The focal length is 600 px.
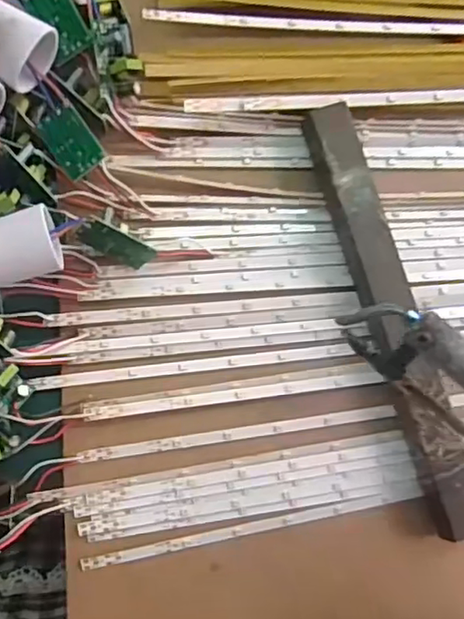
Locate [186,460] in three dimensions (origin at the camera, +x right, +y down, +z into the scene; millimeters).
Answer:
(-23, 74, 291)

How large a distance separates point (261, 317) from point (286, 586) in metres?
0.133

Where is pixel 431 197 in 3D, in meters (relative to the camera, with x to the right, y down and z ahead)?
(0.100, -0.056, 0.347)

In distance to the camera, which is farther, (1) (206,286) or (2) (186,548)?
(1) (206,286)

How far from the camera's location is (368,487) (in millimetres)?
307

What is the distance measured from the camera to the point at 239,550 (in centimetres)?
28.9

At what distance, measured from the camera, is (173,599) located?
0.913 feet

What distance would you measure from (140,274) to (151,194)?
4.2 centimetres

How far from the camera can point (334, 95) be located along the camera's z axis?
0.338 m

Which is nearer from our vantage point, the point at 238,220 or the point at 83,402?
the point at 83,402

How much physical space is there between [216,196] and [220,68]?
0.066 m

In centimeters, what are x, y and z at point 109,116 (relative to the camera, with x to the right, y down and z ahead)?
(-6.3, -9.5, 30.7)

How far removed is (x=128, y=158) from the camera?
319 mm

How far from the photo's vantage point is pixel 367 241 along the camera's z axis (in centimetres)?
31.7

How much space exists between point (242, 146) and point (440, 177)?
105mm

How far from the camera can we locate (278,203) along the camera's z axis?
1.087 ft

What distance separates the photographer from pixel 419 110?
13.83 inches

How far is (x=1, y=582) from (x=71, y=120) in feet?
0.846

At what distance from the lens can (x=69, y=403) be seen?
0.288 m

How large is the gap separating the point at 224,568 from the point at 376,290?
15.4cm
